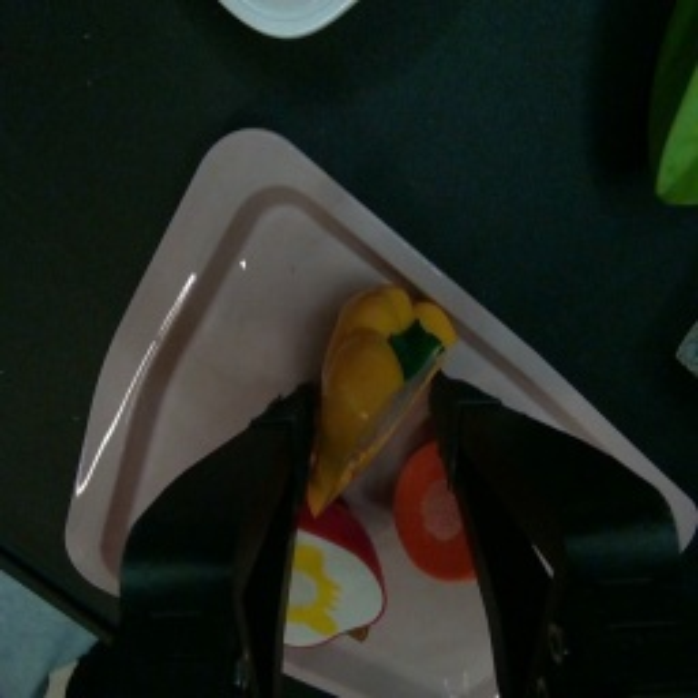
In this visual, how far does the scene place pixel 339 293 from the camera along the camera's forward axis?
16.2 centimetres

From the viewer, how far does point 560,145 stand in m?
0.149

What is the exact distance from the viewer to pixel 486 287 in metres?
0.165

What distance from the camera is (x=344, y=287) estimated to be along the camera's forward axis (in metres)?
0.161
